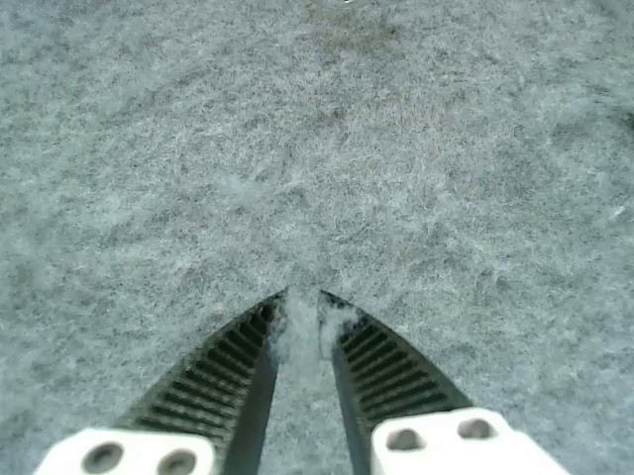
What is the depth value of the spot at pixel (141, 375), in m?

0.152 meters

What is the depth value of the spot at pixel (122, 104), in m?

0.184 meters

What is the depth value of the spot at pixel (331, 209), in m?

0.176 meters

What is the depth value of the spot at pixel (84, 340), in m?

0.154 meters

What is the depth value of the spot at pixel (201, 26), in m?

0.199 meters

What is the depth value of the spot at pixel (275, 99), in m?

0.190 meters

